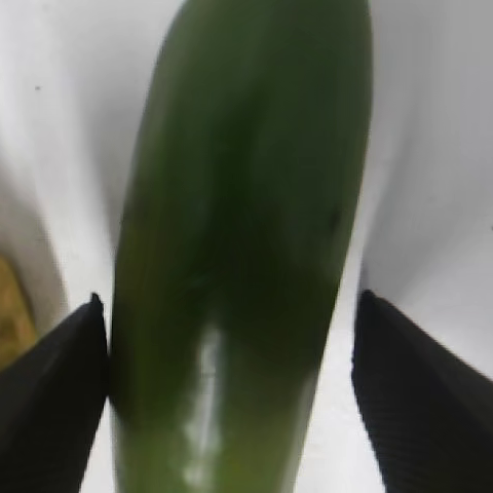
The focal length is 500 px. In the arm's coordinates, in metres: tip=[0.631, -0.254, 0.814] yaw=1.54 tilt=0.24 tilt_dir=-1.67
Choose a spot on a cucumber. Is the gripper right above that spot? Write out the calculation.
Cucumber: at (244, 189)
Going straight down, the gripper lands at: (229, 333)
Offset right in the picture ≈ 0.009 m
Offset up in the picture ≈ 0.044 m
Picture right, in the arm's axes = (cos(yaw), sin(yaw)) = (cos(1.54), sin(1.54)) = (0.031, 1.000)
Picture up, in the arm's axes = (-sin(yaw), cos(yaw)) = (-1.000, 0.031)
Move = offset right × picture right + offset up × picture up = 0.009 × (0.031, 1.000) + 0.044 × (-1.000, 0.031) = (-0.044, 0.010) m
New position = tip + move = (0.631, -0.254) + (-0.044, 0.010) = (0.587, -0.244) m
Distance to move = √((-0.044)² + 0.010²) = 0.045 m
Lined up (within 0.02 m)? 0.045 ≥ 0.02, so no
